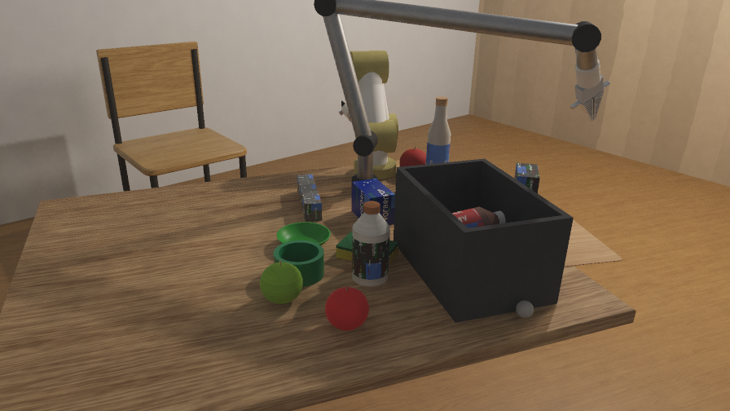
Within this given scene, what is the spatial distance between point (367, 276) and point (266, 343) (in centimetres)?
23.6

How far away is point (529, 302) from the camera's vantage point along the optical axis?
0.95 metres

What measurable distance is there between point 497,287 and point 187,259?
60.4cm

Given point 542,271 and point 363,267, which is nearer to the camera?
point 542,271

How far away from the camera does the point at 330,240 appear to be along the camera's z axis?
3.946 feet

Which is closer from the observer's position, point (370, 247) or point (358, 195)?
point (370, 247)

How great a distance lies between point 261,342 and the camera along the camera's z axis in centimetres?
88.7

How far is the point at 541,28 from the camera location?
1108 millimetres

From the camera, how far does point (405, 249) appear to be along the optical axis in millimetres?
1134

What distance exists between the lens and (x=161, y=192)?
4.686 ft

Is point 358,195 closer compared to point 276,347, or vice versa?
point 276,347

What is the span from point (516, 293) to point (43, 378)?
0.74 metres

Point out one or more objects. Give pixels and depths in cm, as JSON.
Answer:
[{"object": "bowl", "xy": [304, 232], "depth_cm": 121.7}, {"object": "box", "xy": [309, 198], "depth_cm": 129.6}, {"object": "bottle", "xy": [438, 134], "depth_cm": 143.5}]

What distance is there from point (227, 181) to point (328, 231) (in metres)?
0.44

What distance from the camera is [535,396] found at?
170.6 cm

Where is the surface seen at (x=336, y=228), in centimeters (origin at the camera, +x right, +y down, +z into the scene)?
(-6.5, 5.2, 125.6)

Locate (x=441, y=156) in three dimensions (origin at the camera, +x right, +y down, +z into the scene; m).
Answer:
(0.198, -0.126, 1.458)

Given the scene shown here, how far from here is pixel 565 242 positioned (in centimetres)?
94.5
